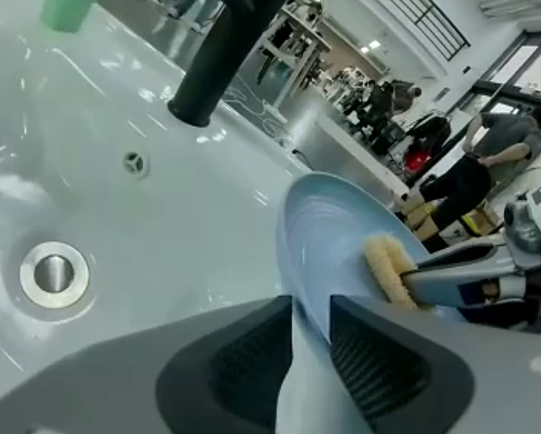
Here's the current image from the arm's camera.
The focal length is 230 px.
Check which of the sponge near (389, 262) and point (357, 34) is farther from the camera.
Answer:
point (357, 34)
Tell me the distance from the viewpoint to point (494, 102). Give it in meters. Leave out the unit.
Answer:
2.48
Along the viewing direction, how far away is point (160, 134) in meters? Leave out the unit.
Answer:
0.18
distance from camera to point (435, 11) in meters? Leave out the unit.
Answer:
2.92
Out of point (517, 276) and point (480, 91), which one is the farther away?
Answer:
point (480, 91)
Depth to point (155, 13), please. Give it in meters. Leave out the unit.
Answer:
1.88
